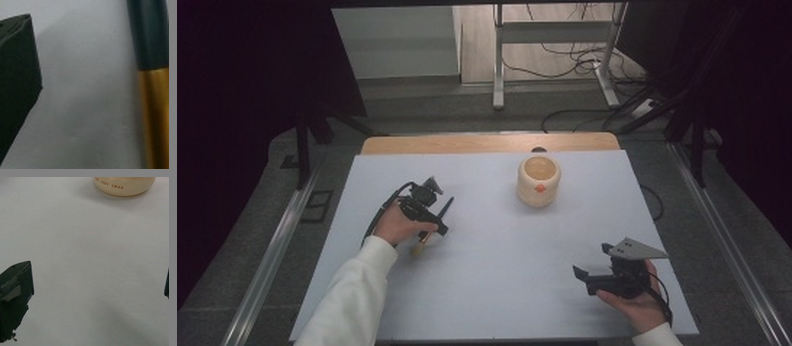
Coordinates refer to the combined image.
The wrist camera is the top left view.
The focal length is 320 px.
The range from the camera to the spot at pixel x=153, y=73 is 10 cm.
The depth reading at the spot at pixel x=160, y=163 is 11 cm.
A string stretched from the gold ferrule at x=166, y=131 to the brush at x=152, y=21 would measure 4 cm.
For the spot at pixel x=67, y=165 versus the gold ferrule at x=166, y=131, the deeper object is the spot at pixel x=67, y=165.
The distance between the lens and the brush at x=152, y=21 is 10 cm.
